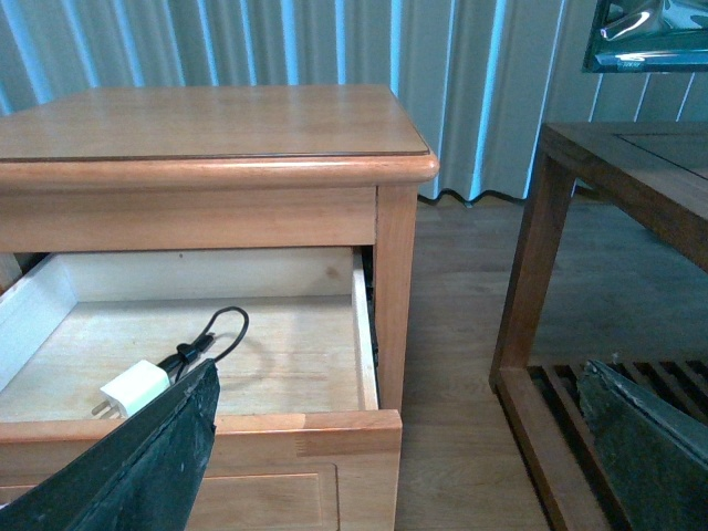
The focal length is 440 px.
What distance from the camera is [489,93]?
55.58 inches

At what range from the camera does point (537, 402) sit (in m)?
0.715

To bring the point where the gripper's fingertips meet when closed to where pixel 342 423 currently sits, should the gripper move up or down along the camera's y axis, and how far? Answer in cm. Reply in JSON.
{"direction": "down", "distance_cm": 6.5}

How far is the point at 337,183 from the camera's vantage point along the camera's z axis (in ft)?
1.256

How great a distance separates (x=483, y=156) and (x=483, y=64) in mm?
305

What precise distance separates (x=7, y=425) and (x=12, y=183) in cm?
21.8

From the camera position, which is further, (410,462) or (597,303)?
(597,303)

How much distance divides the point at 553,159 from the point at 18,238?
0.616 m

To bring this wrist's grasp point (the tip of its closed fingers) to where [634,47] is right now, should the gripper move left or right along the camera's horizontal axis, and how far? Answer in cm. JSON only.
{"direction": "right", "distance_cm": 20.2}

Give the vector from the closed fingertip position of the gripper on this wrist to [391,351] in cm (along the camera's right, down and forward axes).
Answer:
(3.3, 6.9, 39.9)

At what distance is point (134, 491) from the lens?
68 millimetres

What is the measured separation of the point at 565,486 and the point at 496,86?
3.981 feet

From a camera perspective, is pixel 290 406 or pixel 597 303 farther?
pixel 597 303

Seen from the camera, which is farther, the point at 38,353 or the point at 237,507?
the point at 38,353

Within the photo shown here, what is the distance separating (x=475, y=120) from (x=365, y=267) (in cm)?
115.3

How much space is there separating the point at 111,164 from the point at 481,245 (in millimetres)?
1092

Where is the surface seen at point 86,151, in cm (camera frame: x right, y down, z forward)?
(-23.7, -10.6, 38.6)

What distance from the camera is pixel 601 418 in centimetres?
9.2

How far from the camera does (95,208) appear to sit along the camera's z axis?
39.2 cm

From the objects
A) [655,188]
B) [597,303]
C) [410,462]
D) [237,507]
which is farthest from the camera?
[597,303]

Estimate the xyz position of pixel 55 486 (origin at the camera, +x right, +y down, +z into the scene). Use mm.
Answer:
(-43, 31, 62)

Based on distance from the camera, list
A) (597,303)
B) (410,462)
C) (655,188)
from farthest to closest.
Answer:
(597,303), (410,462), (655,188)

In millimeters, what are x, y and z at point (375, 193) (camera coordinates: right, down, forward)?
(19, -70, 398)

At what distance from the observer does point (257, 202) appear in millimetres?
396

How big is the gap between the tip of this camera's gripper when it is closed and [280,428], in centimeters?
16.9

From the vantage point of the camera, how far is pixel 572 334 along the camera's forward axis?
3.085 feet

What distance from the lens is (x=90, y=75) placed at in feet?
4.221
